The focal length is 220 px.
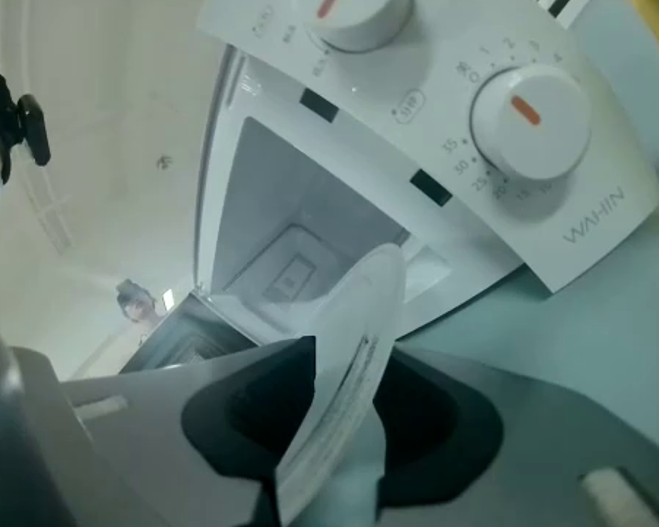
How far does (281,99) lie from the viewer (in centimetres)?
10.9

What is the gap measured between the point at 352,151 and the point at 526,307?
14.6 centimetres

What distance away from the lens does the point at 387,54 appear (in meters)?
0.055

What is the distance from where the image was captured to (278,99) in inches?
4.30

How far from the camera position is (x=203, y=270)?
0.276 meters

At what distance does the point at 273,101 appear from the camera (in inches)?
4.37

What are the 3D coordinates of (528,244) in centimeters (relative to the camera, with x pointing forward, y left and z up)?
(7.7, -8.8, 0.6)

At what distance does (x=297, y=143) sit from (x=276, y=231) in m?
0.327

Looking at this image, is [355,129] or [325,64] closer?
[325,64]

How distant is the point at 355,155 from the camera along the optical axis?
0.373 ft

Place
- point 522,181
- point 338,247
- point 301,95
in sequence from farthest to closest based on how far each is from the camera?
1. point 338,247
2. point 301,95
3. point 522,181

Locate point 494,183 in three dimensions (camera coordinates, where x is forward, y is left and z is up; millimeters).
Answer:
(69, -64, 30)

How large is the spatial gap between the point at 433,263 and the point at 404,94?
0.122 m

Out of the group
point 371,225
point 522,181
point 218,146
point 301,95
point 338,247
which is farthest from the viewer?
point 338,247

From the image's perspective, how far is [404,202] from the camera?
0.393ft

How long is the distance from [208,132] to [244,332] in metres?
0.272

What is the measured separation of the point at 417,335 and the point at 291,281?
10.97 inches

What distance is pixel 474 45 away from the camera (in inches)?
1.67

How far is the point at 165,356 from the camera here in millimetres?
267

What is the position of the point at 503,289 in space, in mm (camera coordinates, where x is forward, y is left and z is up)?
(136, -127, -23)

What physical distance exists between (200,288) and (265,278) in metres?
0.114

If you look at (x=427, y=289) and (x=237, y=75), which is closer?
(x=237, y=75)

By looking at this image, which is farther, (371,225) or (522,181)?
(371,225)
